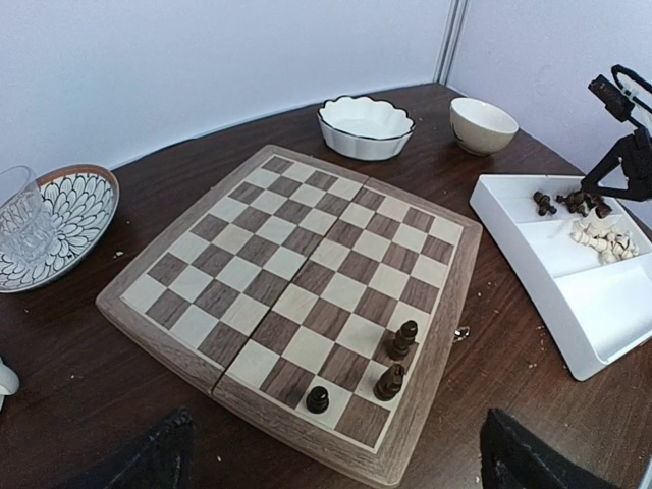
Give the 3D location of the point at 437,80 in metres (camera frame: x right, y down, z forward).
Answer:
(0.261, -0.445, 0.777)

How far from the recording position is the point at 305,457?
0.22 metres

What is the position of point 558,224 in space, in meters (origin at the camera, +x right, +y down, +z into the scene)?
(0.307, -0.041, 0.403)

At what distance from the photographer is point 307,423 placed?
0.21 meters

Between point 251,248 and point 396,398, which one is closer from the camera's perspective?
point 396,398

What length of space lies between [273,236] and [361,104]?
30.7 cm

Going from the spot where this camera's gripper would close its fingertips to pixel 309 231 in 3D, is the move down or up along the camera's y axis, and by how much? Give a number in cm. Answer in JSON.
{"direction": "up", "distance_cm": 7.5}

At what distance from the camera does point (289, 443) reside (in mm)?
208

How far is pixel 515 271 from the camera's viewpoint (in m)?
0.34

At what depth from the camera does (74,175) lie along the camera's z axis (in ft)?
1.17

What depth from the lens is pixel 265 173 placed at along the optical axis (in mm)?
384

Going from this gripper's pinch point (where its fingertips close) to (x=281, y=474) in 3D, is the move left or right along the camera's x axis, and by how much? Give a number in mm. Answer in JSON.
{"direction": "left", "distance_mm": 39}

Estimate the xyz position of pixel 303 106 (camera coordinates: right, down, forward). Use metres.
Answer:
(-0.061, -0.276, 0.598)

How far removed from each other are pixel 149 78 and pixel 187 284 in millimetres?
326

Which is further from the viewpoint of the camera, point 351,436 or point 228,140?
point 228,140

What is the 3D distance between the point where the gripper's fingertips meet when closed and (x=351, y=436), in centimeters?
13.5

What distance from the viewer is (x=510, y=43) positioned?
1.949 ft

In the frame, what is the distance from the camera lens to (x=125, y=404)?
222 mm

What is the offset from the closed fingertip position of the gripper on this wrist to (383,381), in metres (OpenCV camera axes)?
(0.031, 0.031, 0.122)

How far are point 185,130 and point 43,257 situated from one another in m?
0.29

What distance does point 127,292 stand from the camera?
0.864 ft

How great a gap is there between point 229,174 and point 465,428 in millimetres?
353

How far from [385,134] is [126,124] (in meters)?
0.39

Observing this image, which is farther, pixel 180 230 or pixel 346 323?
pixel 180 230

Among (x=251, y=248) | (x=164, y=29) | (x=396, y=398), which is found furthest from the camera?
(x=164, y=29)

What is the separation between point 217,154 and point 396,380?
1.269 ft

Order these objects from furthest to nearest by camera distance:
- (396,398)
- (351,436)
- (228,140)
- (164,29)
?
(228,140) → (164,29) → (396,398) → (351,436)
